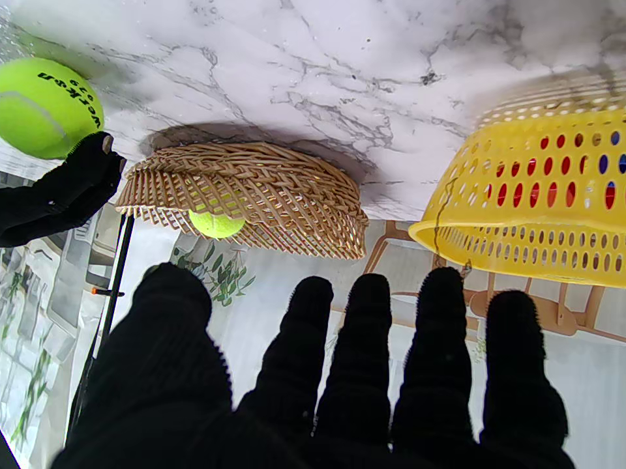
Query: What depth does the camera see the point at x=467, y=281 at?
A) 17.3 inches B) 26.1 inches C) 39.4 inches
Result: B
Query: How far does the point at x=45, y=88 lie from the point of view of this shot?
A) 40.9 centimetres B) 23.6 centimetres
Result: B
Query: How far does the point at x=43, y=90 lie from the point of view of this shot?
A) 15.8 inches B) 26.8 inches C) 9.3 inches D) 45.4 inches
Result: C
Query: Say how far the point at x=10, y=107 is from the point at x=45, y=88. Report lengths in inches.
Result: 0.9 inches
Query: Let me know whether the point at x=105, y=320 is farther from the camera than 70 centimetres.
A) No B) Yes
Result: B
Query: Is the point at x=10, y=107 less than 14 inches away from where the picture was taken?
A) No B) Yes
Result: B
